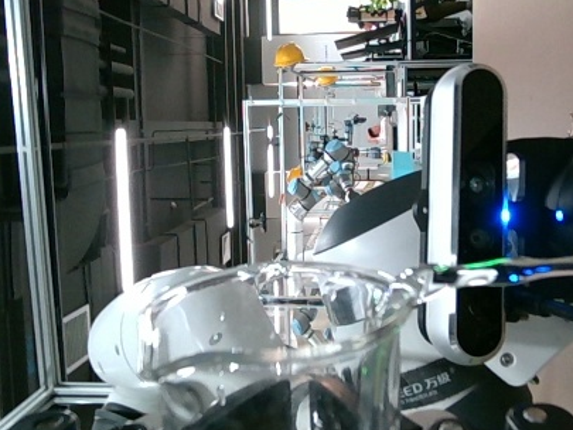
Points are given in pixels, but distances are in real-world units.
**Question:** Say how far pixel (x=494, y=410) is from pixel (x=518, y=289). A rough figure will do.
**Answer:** 117 millimeters

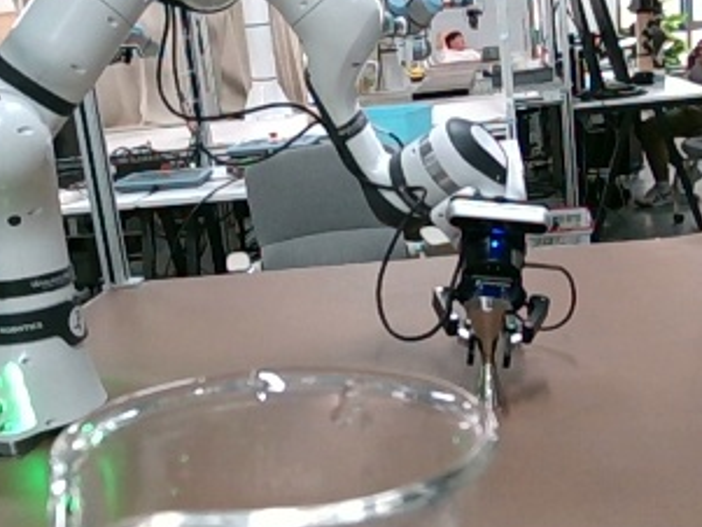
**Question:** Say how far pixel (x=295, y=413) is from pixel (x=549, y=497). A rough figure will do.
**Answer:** 712 millimeters

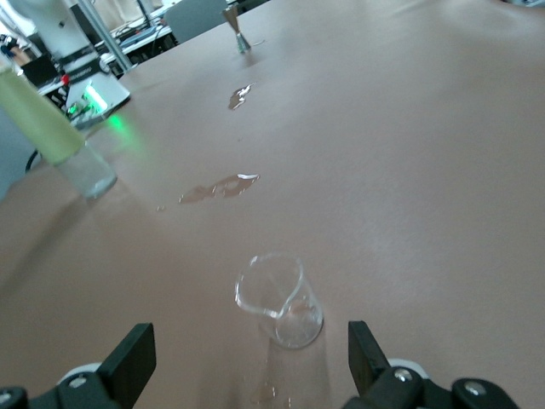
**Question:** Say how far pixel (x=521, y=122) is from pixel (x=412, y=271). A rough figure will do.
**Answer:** 209 millimeters

